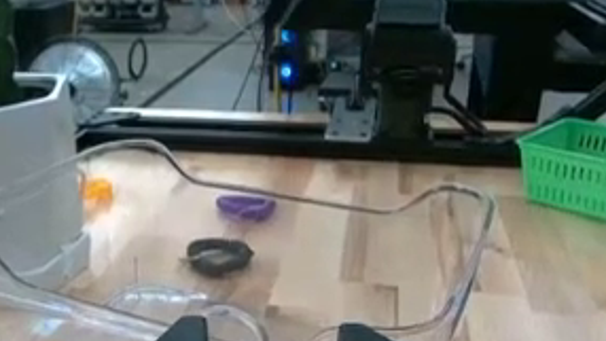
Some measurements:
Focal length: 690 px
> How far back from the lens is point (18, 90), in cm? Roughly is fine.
45 centimetres
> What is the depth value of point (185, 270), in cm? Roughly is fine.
46 centimetres
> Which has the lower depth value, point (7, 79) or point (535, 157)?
Point (7, 79)
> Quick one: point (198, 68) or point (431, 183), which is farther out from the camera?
Point (198, 68)
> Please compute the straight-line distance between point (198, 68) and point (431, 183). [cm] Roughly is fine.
293 centimetres
